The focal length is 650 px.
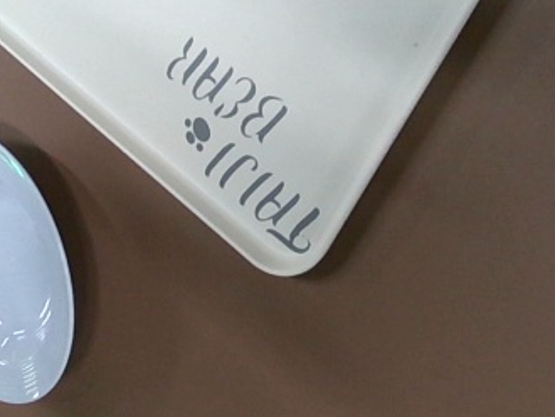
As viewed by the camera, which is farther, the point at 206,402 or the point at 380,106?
the point at 206,402

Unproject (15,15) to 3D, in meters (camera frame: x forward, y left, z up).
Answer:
(0.452, 0.184, 0.136)

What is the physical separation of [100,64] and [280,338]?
20.8 cm

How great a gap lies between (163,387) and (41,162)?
0.19 metres

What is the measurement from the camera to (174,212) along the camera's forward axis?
410mm

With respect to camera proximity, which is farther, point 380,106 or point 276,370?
point 276,370

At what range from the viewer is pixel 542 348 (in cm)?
30.0

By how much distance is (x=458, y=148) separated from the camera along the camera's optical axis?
0.30 metres

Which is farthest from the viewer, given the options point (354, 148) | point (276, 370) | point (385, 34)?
point (276, 370)

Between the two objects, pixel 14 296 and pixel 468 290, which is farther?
pixel 14 296

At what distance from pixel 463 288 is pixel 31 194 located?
0.29 meters

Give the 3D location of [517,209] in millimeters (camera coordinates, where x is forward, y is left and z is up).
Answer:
(294, -107, 0)

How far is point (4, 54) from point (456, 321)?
0.37m

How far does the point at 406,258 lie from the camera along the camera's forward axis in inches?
12.95

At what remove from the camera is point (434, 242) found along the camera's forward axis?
319mm

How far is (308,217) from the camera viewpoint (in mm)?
353

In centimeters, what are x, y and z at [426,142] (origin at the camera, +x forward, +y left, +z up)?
(31.1, -7.0, 3.1)

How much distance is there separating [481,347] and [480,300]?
0.02 m

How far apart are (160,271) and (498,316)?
0.22 metres

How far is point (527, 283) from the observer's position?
29.8cm

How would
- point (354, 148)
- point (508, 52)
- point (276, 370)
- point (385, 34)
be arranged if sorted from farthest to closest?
point (276, 370) → point (354, 148) → point (385, 34) → point (508, 52)

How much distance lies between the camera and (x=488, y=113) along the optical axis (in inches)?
11.50

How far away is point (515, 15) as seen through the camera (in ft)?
0.91
